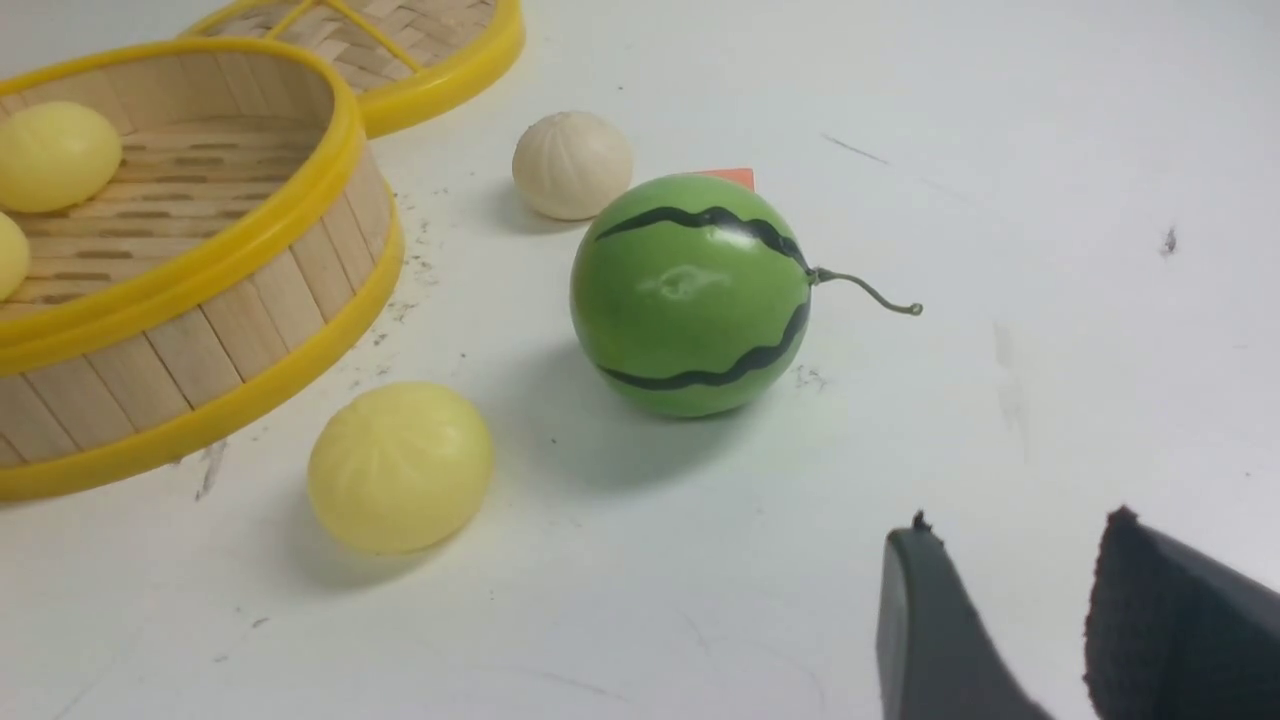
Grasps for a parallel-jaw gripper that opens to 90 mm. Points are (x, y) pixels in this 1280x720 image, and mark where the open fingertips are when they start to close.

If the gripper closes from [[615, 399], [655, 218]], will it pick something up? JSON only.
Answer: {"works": true}

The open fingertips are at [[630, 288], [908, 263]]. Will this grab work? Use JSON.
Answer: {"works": false, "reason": "finger_hits_object"}

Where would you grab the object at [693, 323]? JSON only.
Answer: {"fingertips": [[552, 307], [829, 279]]}

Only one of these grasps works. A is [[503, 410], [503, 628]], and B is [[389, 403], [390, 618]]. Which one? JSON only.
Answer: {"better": "B", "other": "slips"}

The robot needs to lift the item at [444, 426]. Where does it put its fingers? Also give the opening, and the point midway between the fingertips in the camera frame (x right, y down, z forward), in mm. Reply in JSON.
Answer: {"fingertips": [[291, 550], [528, 439]], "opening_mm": 77, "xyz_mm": [-76, 36, 283]}

